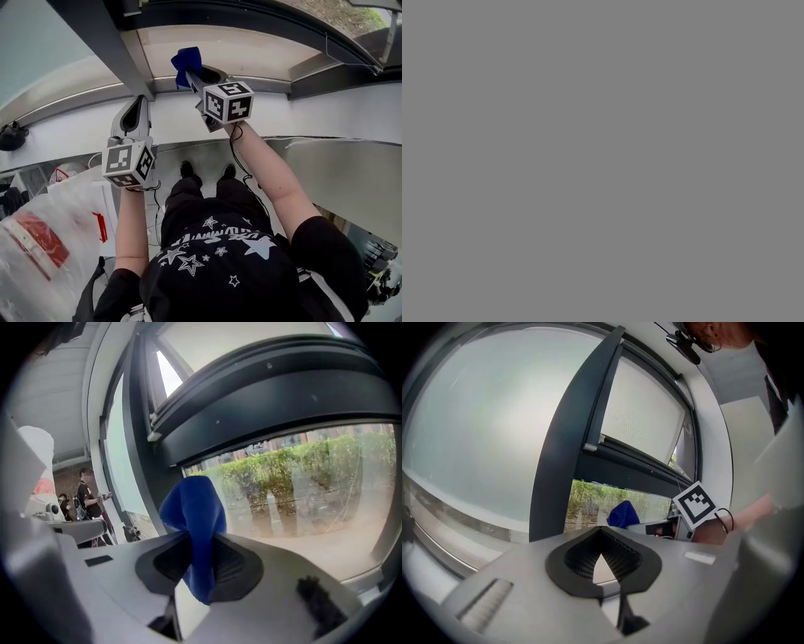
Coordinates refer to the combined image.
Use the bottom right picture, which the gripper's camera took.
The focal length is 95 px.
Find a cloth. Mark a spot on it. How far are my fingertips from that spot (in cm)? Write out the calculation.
Where the fingertips would meet: pixel (608, 526), depth ~ 11.0 cm
Cloth: pixel (622, 514), depth ~ 20.8 cm
Ahead = object depth - fingertip depth = 20.8 - 11.0 = 9.8 cm
Right of the fingertips ~ 3.9 cm
Down from the fingertips ~ 2.1 cm
Straight-line distance = sqrt(ahead**2 + right**2 + down**2) = sqrt(9.8**2 + 3.9**2 + 2.1**2) = 10.8 cm
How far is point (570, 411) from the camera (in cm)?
17.9
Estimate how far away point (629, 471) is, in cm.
30.4
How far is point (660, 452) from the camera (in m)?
0.700
